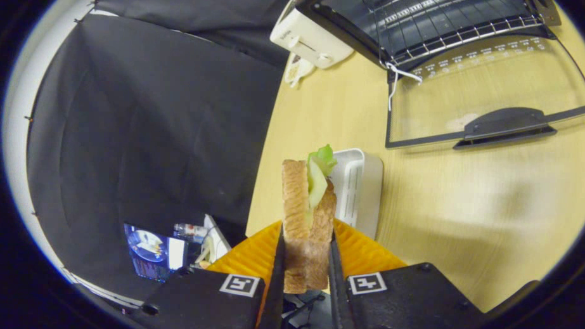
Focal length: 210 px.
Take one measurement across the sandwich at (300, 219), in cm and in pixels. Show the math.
Actual size ≈ 2.9 cm
Opposite edges: (283, 219), (333, 219)
Size in pixels = 333 - 283 = 50 px
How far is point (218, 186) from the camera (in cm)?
89.1
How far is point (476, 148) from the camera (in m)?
0.154
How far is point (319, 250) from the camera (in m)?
0.104
